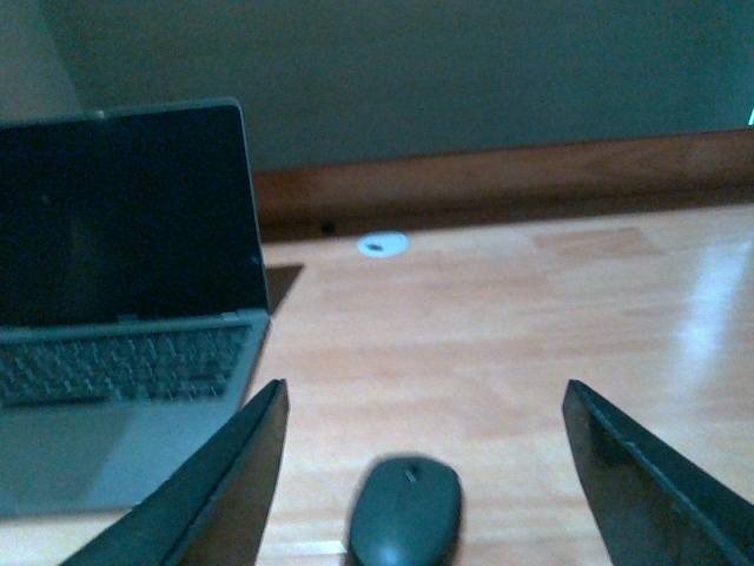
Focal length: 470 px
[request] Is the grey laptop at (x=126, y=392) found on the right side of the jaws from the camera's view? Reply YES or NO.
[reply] NO.
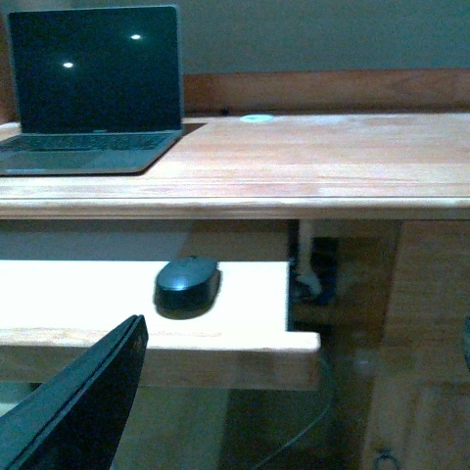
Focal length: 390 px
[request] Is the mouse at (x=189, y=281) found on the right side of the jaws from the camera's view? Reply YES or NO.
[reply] NO.
